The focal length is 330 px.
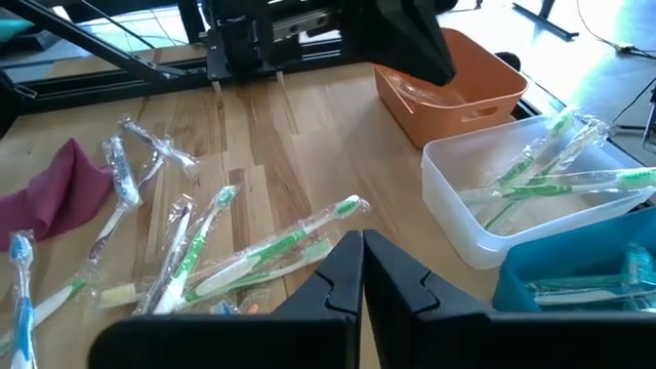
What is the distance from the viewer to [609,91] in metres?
1.941

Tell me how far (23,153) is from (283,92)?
14.42 inches

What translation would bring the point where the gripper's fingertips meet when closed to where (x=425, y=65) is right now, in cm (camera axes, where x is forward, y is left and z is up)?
(10.2, -4.8, 9.4)

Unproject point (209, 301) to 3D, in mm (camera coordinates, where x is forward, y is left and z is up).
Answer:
(285, 108, -102)

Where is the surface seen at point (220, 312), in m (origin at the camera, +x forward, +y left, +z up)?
(0.279, 0.096, -0.108)

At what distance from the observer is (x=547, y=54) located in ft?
7.506

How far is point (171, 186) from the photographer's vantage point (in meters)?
0.390

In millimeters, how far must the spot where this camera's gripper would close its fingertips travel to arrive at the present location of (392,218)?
249

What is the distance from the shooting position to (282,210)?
1.194 ft

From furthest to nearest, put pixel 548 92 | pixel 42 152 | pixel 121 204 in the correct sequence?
pixel 548 92 → pixel 42 152 → pixel 121 204

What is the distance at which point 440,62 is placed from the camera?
0.205m

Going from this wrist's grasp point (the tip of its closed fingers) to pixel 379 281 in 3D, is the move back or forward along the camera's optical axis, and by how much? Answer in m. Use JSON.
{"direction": "back", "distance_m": 0.029}

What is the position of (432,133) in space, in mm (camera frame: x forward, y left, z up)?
(390, -115, 59)

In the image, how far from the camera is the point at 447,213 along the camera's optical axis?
318 millimetres

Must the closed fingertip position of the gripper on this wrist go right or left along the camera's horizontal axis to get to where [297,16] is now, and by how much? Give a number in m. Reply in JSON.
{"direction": "left", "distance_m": 0.034}

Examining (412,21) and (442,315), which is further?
(412,21)

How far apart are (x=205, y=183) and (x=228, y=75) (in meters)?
0.222

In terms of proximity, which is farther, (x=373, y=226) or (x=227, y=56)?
(x=227, y=56)

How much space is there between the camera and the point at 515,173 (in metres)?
0.342

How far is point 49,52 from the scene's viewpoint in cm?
253.9

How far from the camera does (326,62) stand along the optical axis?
0.579 metres

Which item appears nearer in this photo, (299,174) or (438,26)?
(438,26)

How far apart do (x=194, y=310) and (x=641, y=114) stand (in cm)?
237.8

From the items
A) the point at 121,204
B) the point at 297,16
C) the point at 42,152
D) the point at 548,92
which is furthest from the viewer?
the point at 548,92

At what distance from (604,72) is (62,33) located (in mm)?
2717

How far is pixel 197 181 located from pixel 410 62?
291 mm

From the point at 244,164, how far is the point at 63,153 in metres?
0.204
